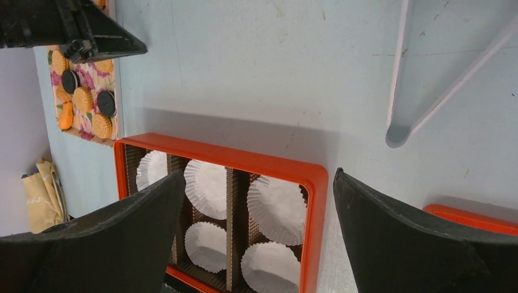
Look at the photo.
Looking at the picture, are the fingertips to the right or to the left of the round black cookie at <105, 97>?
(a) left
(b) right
b
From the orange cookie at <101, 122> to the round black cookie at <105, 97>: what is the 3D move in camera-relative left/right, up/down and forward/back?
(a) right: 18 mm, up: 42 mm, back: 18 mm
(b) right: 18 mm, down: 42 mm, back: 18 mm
a
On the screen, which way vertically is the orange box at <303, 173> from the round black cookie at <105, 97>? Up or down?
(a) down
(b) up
a
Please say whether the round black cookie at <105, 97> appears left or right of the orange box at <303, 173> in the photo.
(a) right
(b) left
b
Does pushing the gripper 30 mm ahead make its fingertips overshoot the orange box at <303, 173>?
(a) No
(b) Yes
a
